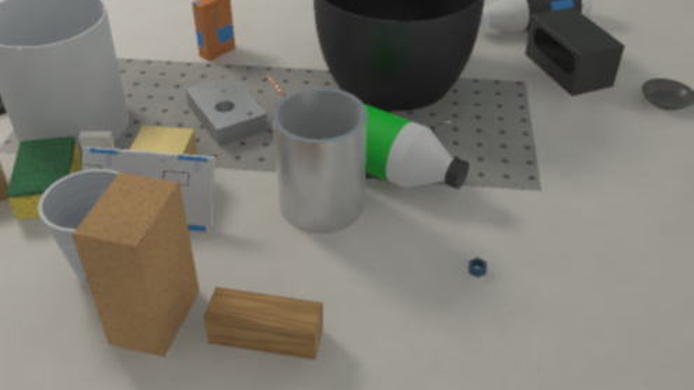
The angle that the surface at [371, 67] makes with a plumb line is 8 degrees.
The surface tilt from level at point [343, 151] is 90 degrees.
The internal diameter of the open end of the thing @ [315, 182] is 3.1 inches.
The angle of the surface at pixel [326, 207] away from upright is 1 degree.
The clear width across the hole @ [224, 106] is 0.9 inches.
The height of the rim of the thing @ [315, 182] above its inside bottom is 4.3 inches.
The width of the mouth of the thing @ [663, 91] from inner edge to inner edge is 2.2 inches.
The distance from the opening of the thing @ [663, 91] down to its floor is 0.4 inches.
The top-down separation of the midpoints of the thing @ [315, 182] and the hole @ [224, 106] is 7.1 inches.
